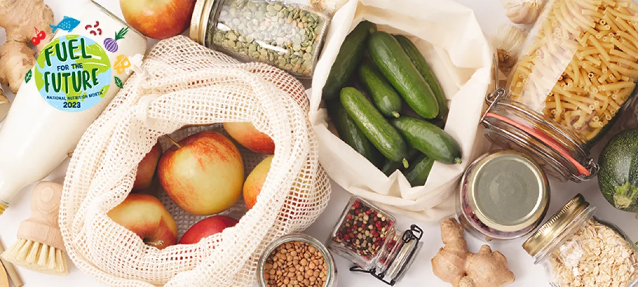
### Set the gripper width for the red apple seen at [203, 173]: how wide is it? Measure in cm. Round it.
8 centimetres

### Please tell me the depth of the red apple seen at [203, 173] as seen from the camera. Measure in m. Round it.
0.62 metres

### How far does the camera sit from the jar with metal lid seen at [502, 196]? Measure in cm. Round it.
59 centimetres

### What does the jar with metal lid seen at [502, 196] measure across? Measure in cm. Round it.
8 centimetres

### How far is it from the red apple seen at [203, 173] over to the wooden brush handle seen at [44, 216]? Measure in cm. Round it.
17 centimetres

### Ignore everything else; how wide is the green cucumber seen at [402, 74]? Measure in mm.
26 millimetres

